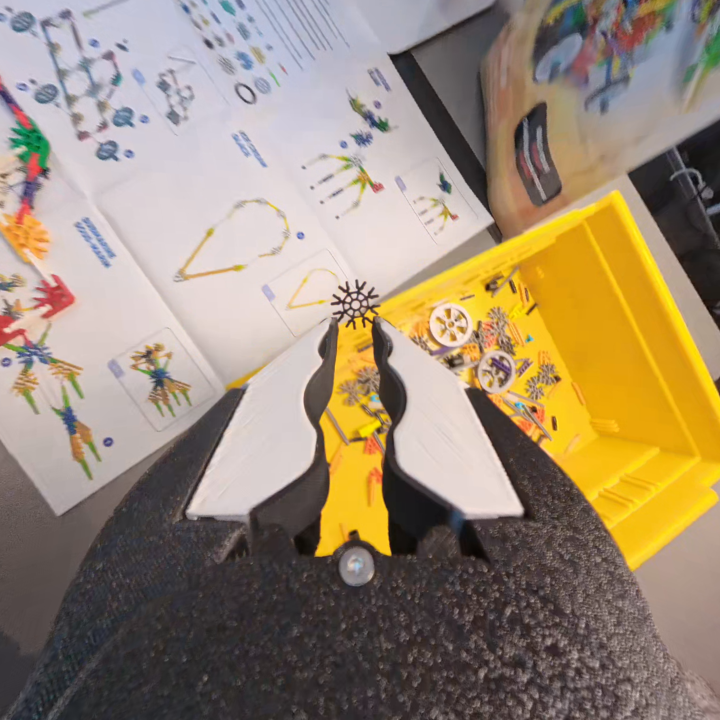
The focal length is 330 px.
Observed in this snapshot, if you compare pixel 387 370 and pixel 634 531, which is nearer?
pixel 387 370

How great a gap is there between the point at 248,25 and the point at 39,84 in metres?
0.17

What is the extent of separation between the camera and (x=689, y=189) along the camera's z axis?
122.9 cm

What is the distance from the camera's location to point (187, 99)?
0.27 m

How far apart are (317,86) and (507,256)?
23.1 cm

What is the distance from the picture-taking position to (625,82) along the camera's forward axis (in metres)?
0.19

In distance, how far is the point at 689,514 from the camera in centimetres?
21.5

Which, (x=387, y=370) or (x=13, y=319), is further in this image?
(x=13, y=319)

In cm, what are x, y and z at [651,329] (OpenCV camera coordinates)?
(21.2, -2.3, 23.6)

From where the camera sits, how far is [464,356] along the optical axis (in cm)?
29.1

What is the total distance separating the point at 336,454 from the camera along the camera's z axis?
0.27 metres

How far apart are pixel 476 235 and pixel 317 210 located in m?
0.15

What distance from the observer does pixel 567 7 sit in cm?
22.4

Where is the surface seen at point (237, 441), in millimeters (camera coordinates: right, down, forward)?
(-29, 19, 78)

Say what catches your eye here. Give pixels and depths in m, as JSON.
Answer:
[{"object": "blurred cardboard box", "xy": [602, 71], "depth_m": 0.198}, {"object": "black snowflake-shaped connector", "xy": [355, 303], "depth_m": 0.172}, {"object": "colourful model", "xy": [27, 237], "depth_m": 0.239}, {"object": "large instruction sheet", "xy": [207, 201], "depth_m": 0.266}]

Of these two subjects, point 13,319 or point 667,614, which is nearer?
point 13,319

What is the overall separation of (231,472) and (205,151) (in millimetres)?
296

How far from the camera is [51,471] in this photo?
0.24 metres
